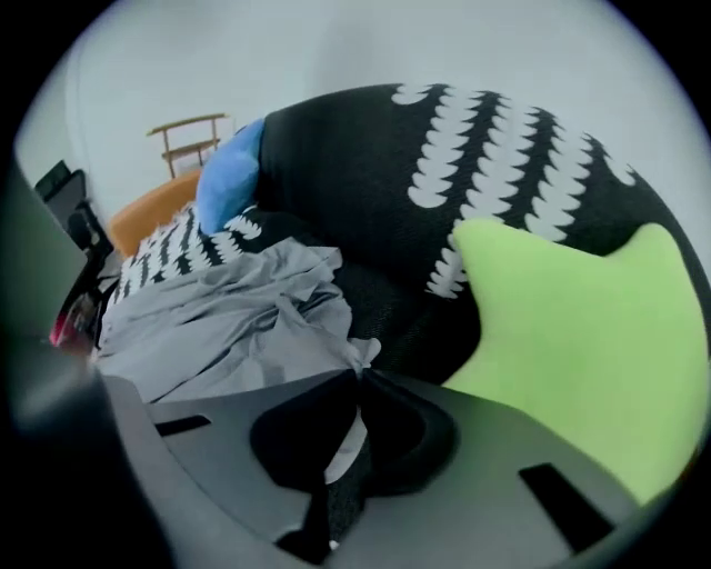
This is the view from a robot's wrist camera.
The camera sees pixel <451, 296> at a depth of 20.0 centimeters.
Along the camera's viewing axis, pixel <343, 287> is 23.4 centimeters out.
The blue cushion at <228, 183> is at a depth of 28.8 centimeters.
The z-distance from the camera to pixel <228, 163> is 27.0 centimeters.
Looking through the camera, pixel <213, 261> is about 26.3 centimeters away.
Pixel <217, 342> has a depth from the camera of 15.4 centimeters.
